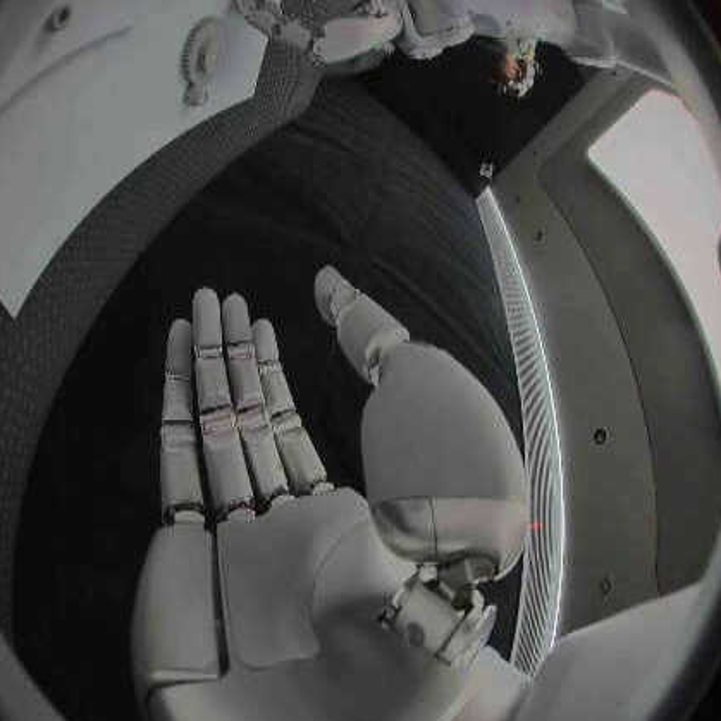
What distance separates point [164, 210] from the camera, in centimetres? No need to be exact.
Its depth is about 20 cm.
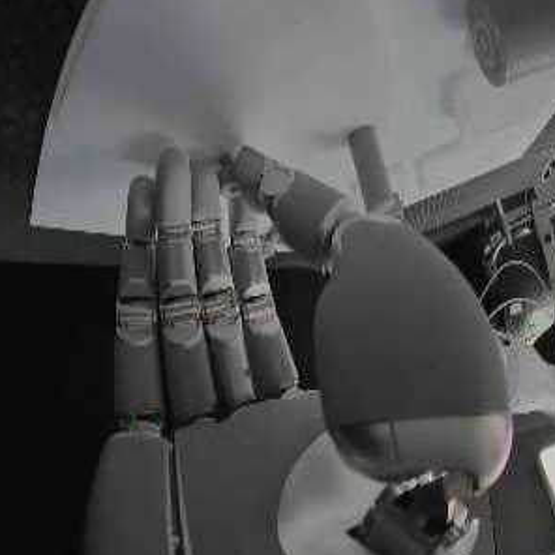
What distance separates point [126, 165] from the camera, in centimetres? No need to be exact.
Its depth is about 11 cm.
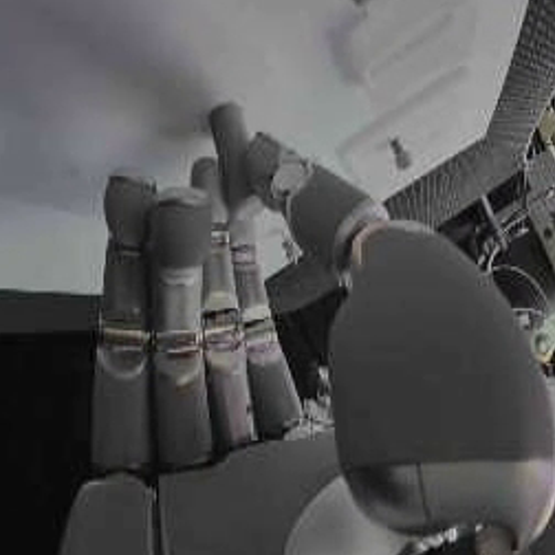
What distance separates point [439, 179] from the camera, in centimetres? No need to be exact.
Its depth is about 36 cm.
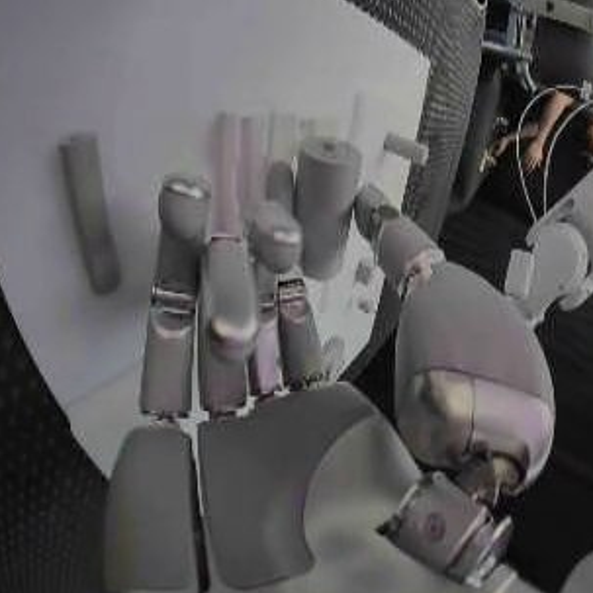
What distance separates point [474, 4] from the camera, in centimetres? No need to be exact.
Its depth is about 27 cm.
